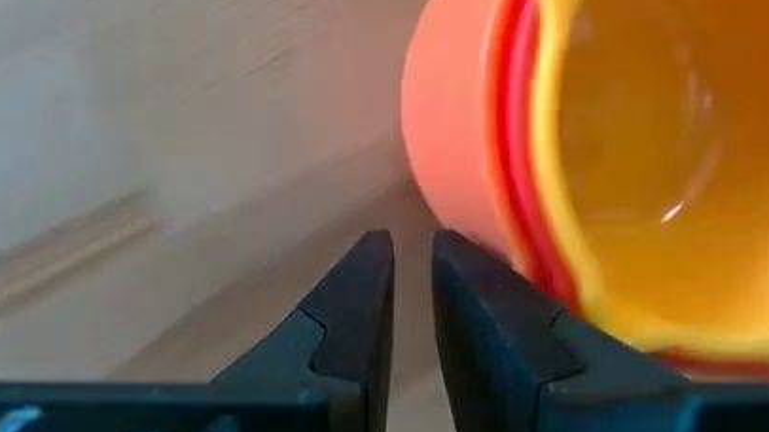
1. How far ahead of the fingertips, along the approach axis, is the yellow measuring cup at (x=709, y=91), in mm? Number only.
18
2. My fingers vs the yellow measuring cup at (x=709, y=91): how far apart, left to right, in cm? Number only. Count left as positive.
-5.6
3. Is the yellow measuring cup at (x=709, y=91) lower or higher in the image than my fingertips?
higher
